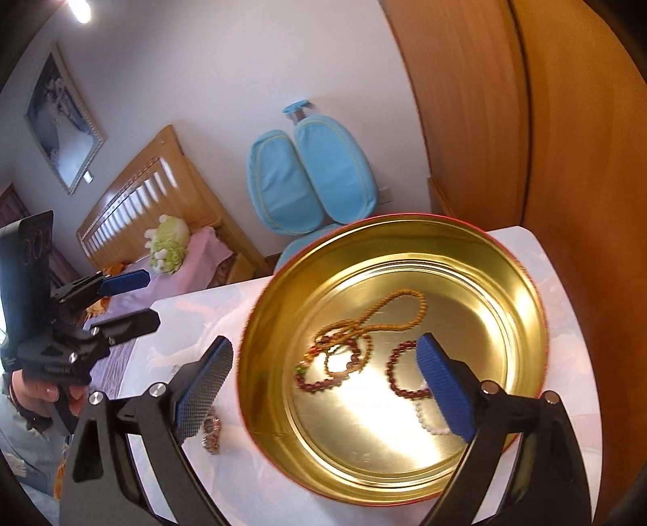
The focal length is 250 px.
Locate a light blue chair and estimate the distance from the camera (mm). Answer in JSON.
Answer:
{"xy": [311, 190], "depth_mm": 841}

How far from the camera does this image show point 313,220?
2.999 feet

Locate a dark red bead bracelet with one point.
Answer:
(398, 374)

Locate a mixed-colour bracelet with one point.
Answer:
(324, 376)

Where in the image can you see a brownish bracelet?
(211,433)

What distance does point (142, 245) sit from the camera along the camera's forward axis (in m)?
1.367

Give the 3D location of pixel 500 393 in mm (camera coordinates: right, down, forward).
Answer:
(63, 45, 64)

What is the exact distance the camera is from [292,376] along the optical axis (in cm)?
26.2

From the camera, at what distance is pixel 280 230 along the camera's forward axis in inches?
35.99

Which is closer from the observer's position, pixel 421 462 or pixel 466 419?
pixel 466 419

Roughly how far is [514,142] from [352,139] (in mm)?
523

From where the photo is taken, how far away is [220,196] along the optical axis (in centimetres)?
122.4

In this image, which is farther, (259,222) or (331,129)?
(259,222)

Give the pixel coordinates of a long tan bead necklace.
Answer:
(400, 312)

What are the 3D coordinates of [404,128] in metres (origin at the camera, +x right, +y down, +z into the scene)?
(0.339, -0.609, 0.915)

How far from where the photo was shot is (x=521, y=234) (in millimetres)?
260

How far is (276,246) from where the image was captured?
1.509m

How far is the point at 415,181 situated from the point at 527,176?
87.4 cm

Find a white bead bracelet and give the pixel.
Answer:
[429,423]

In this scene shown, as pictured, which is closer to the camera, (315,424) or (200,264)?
(315,424)

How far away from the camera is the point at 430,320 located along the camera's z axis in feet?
0.802

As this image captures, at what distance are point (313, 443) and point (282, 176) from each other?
78.3cm

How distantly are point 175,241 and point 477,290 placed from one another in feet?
3.925
